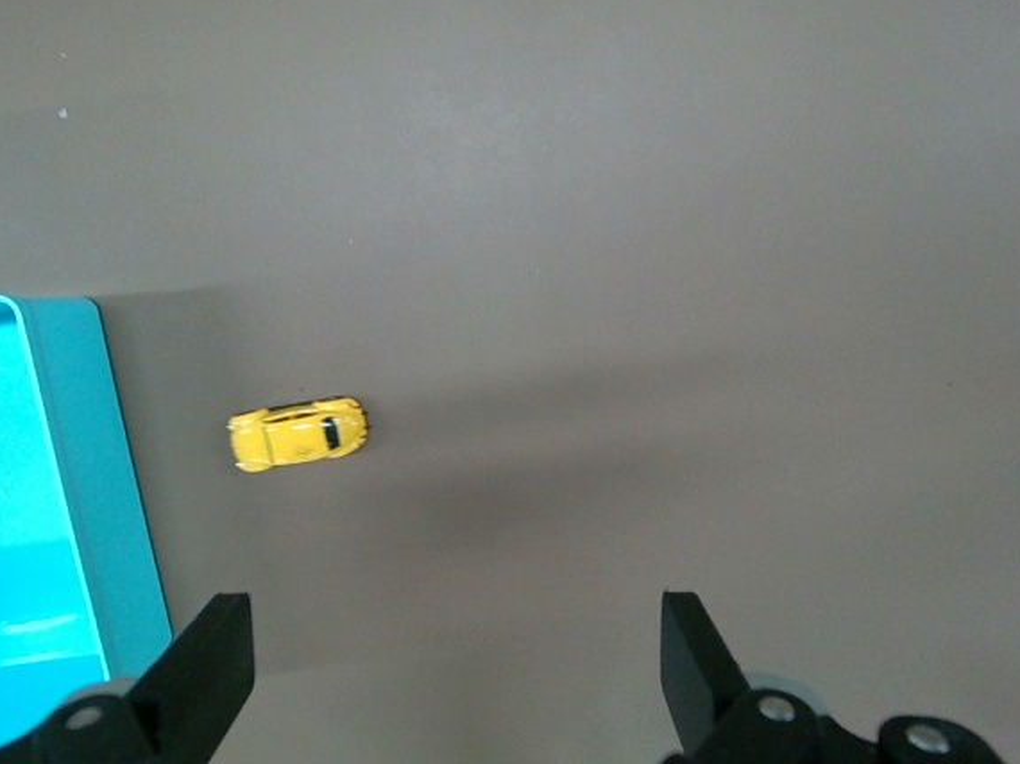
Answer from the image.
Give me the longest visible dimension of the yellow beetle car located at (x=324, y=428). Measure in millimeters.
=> 102 millimeters
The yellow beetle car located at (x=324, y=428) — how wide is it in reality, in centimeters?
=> 4.6 centimeters
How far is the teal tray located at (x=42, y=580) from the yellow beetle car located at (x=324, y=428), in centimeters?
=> 29.3 centimeters
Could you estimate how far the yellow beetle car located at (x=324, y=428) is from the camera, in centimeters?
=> 53.1 centimeters
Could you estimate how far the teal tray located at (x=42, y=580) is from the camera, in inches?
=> 22.9 inches
